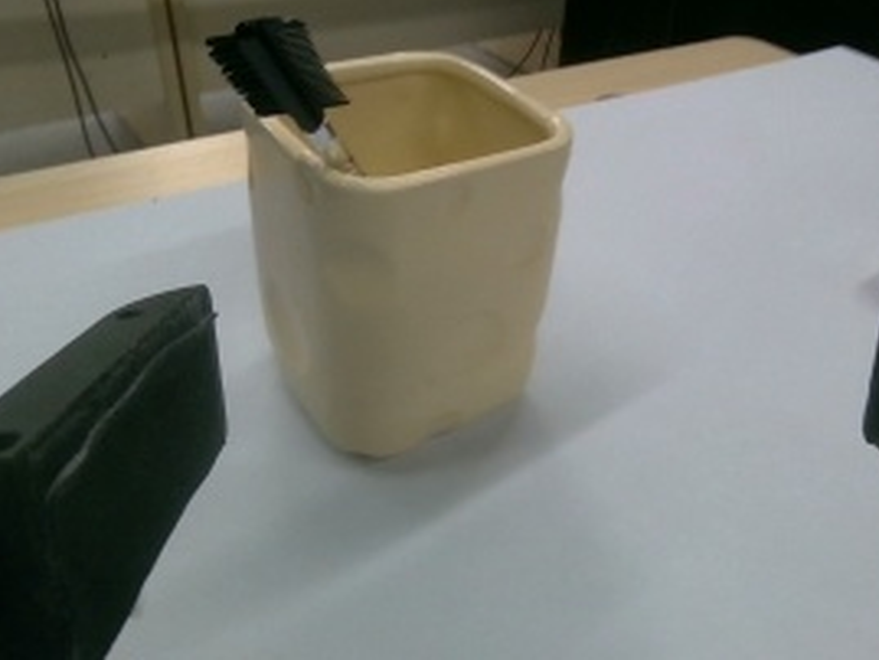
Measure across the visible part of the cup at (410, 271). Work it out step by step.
Physical size ≈ 13.5 cm
Opposite edges: (410, 53), (410, 449)
Size in the image = 449 − 53 = 396 px
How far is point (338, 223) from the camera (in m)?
0.178
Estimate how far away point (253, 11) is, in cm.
142.6
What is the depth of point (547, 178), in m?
0.203
